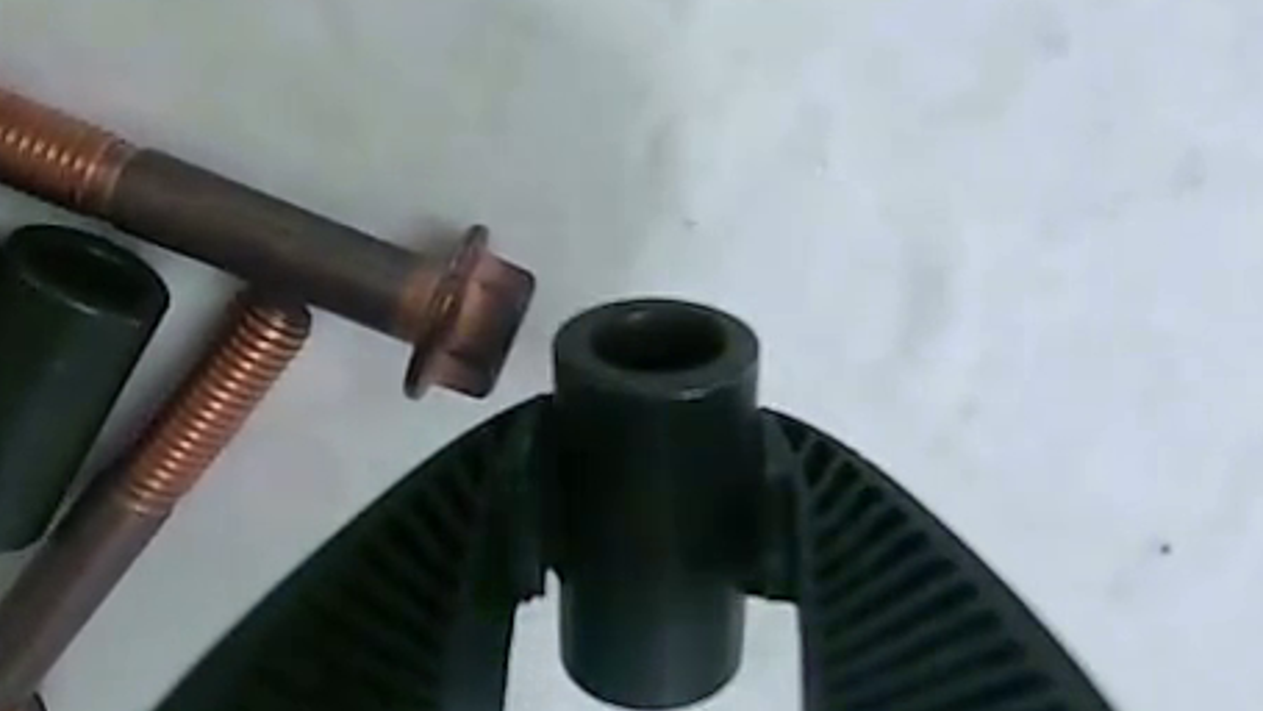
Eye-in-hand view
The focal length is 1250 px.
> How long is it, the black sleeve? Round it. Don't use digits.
Four centimetres.
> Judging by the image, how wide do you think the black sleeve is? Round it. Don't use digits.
Two centimetres.
